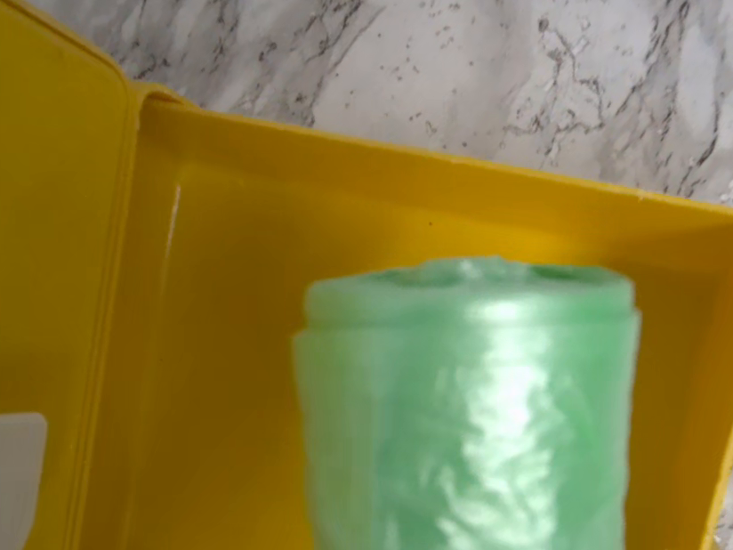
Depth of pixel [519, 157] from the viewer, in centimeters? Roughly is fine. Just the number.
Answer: 21
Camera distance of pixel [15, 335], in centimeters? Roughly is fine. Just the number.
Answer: 15
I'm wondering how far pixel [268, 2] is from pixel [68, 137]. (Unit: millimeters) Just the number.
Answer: 120
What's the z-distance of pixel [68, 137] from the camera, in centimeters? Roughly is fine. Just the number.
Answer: 15
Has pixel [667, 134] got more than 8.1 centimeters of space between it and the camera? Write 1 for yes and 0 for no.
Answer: 1
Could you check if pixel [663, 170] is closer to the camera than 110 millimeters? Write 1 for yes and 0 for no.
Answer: 0
